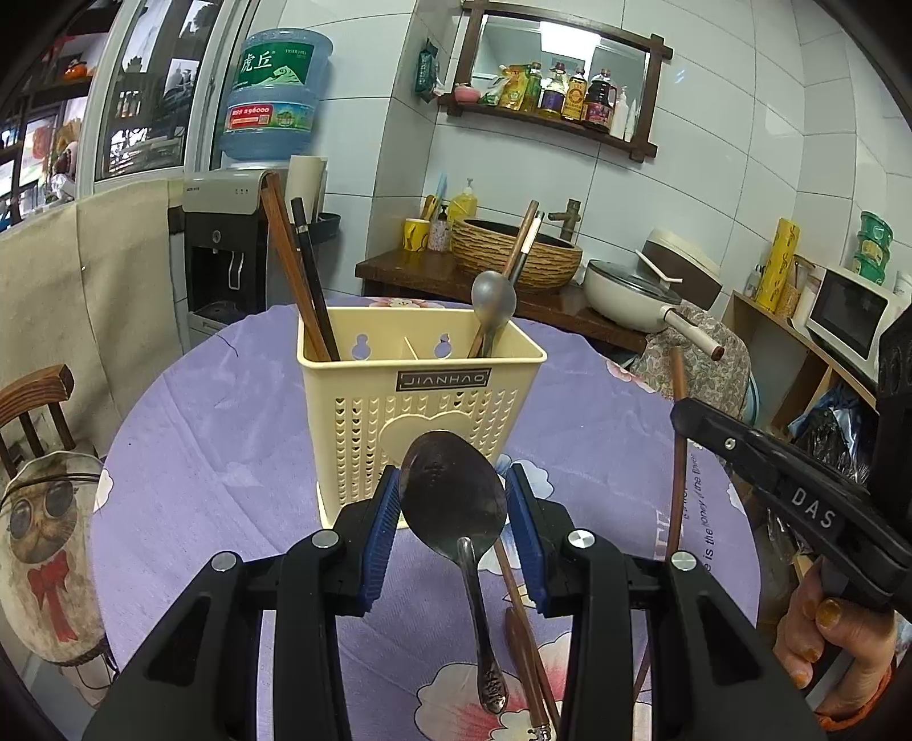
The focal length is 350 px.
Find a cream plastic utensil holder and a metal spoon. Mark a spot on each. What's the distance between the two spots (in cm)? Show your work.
Cream plastic utensil holder: pixel (418, 392), depth ~ 18.5 cm
Metal spoon: pixel (453, 495), depth ~ 11.2 cm
Difference in the image plane ~ 3.8 cm
Depth difference = 18.5 - 11.2 = 7.3 cm
Straight-line distance = sqrt(difference in the image plane**2 + depth difference**2) = sqrt(3.8**2 + 7.3**2) = 8.2 cm
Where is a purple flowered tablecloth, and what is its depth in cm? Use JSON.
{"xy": [227, 445], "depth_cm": 28.0}
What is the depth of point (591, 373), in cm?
52.9
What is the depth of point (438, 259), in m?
1.053
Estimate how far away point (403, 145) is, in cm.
87.9
